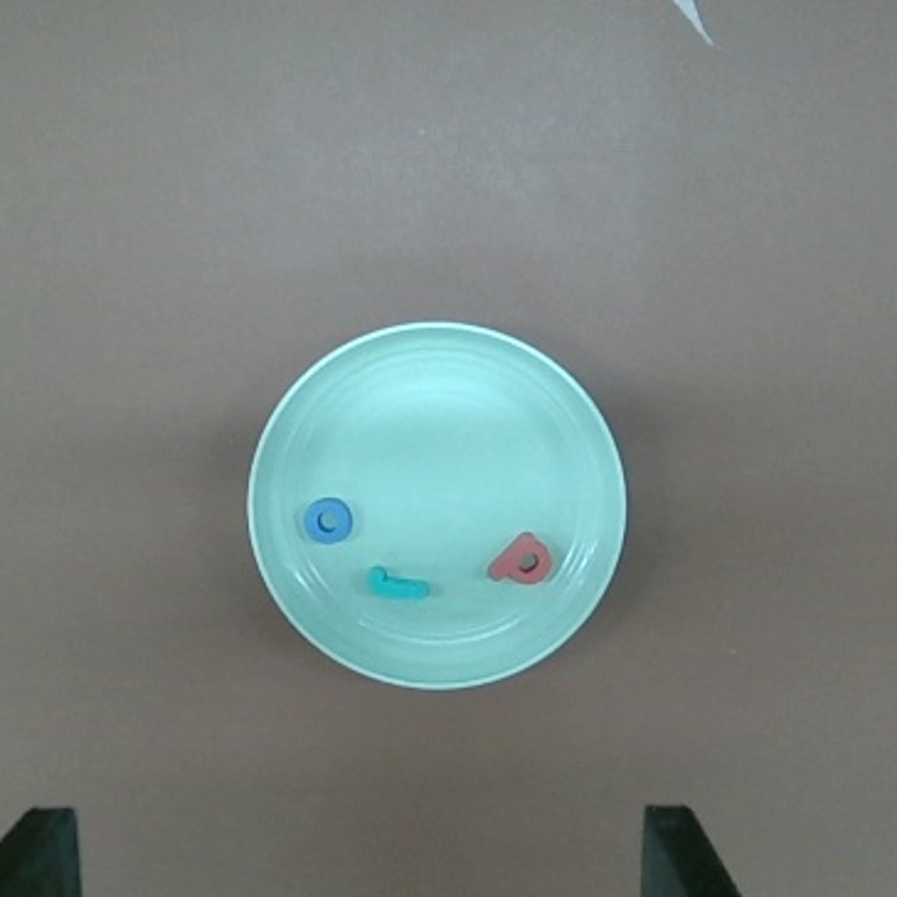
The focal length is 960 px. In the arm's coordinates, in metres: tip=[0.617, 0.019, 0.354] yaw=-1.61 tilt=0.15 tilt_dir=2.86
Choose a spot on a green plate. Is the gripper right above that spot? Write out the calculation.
Green plate: pixel (457, 444)
Going straight down, the gripper lands at: (428, 429)
Offset right in the image ≈ 0.015 m
Offset up in the image ≈ -0.008 m
Image right, in the arm's axes = (cos(yaw), sin(yaw)) = (cos(-1.61), sin(-1.61)) = (-0.039, -0.999)
Image up, in the arm's axes = (-sin(yaw), cos(yaw)) = (0.999, -0.039)
Move = offset right × image right + offset up × image up = 0.015 × (-0.039, -0.999) + (-0.008) × (0.999, -0.039) = (-0.009, -0.015) m
Goal = tip + move = (0.617, 0.019) + (-0.009, -0.015) = (0.608, 0.004) m
Length of the move = √((-0.009)² + (-0.015)²) = 0.017 m
Lined up (within 0.02 m)? 0.017 < 0.02, so yes
